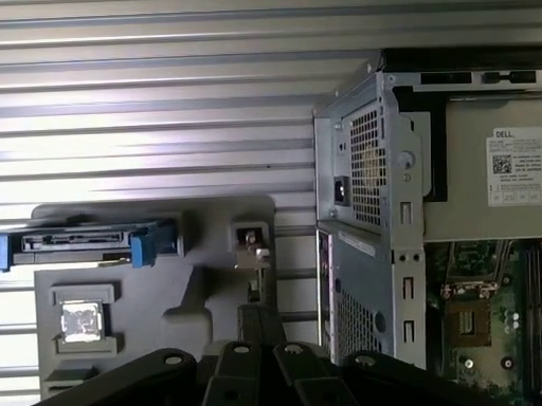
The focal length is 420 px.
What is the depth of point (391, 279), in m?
0.212
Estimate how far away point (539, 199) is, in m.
0.225
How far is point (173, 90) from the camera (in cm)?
37.7
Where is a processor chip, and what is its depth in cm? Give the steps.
Pixel: (80, 316)
Edge pixels: (60, 321), (103, 321)
Span in the image = 103 - 60 = 43 px
True span ~ 3.6 cm
Distance from the camera = focal length * true span / span in the image = 420 * 3.6 / 43 = 35.2 cm
